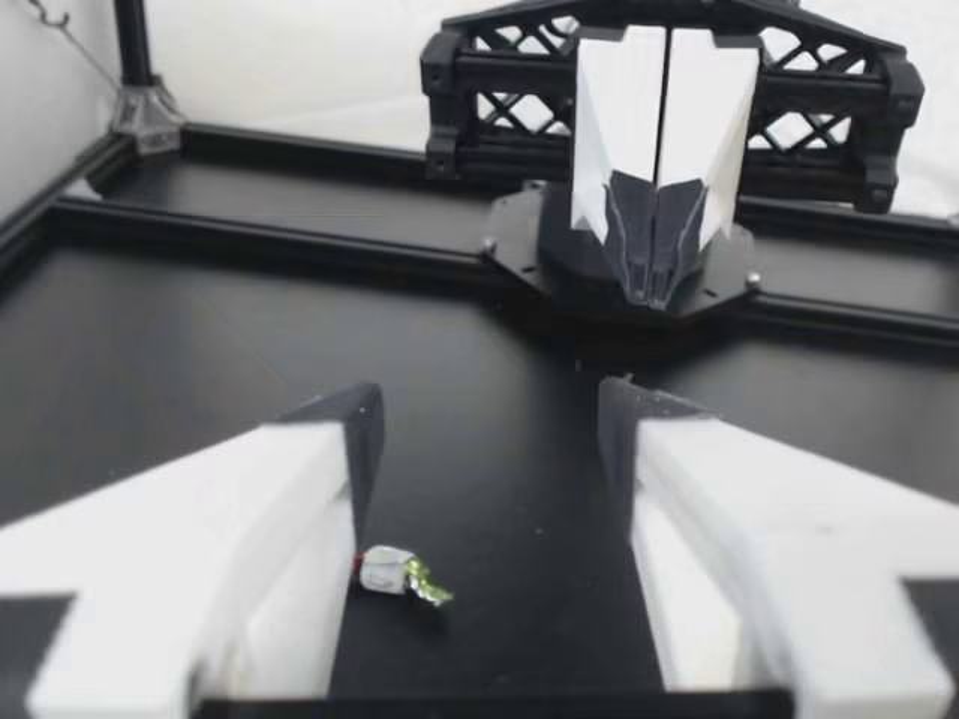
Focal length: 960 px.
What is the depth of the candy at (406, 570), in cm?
41.5
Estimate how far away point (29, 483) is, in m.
0.480
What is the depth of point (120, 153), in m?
0.785
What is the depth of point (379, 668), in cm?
40.5
